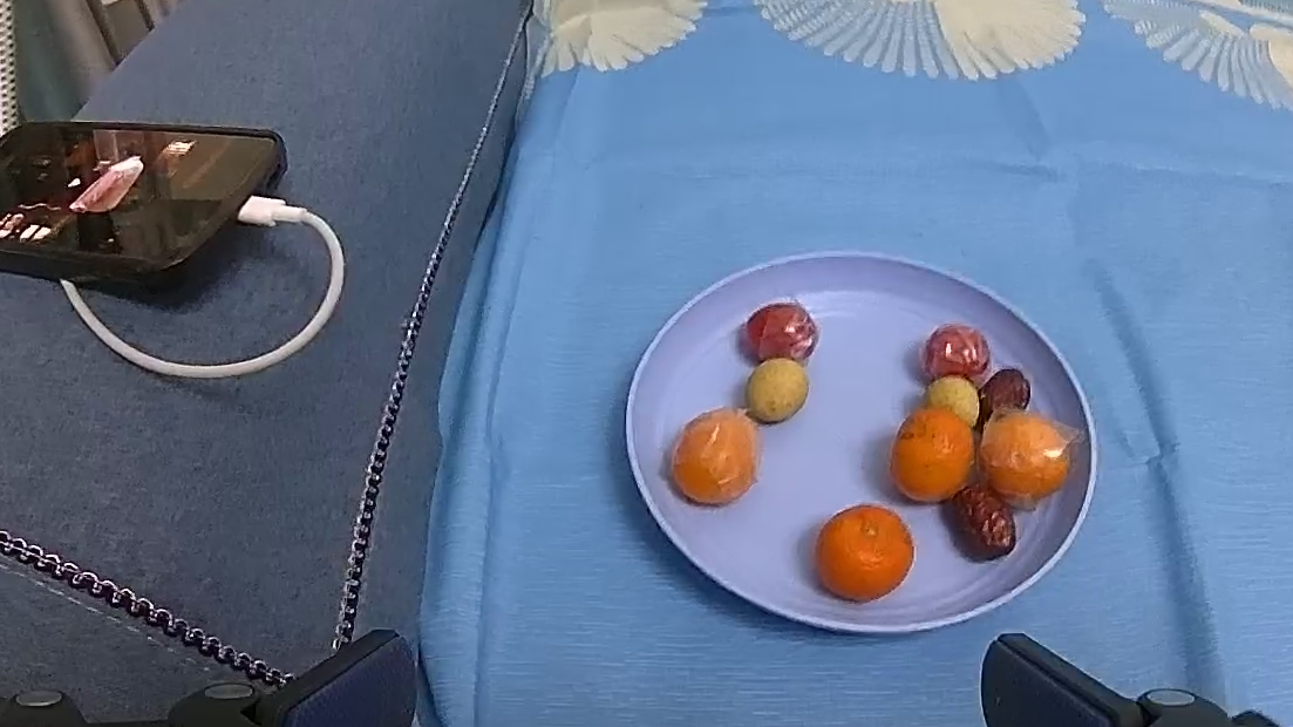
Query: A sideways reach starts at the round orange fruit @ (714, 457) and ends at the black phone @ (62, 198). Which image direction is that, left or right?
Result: left
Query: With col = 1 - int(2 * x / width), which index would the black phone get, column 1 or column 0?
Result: column 1
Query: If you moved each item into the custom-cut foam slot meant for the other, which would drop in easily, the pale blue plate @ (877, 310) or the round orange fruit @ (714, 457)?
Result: the round orange fruit
